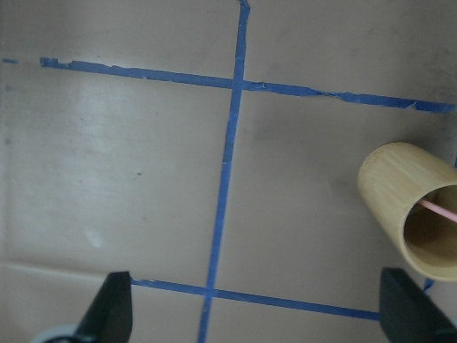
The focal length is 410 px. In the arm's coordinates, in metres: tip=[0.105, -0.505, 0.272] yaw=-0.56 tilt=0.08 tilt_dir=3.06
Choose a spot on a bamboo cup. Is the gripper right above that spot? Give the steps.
Bamboo cup: at (400, 175)
Where the gripper would land: (254, 152)
Gap right in the image ≈ 0.124 m
Gap up in the image ≈ -0.005 m
Image right, in the arm's axes = (cos(yaw), sin(yaw)) = (cos(-0.56), sin(-0.56)) = (0.847, -0.531)
Image up, in the arm's axes = (-sin(yaw), cos(yaw)) = (0.531, 0.847)
Move = gap right × image right + gap up × image up = 0.124 × (0.847, -0.531) + (-0.005) × (0.531, 0.847) = (0.102, -0.070) m
Goal = tip + move = (0.105, -0.505) + (0.102, -0.070) = (0.207, -0.575) m
Length of the move = √(0.102² + (-0.070)²) = 0.124 m
Lined up (within 0.02 m)? 0.124 ≥ 0.02, so no
